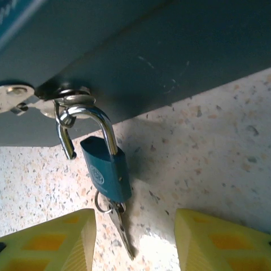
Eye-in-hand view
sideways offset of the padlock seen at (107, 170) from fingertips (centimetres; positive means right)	-1.1
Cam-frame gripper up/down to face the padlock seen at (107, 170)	up
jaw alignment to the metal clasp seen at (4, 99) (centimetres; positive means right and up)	(-3.6, +5.5)
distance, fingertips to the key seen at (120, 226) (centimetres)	2.1
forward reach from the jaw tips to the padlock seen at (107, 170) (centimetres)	0.7
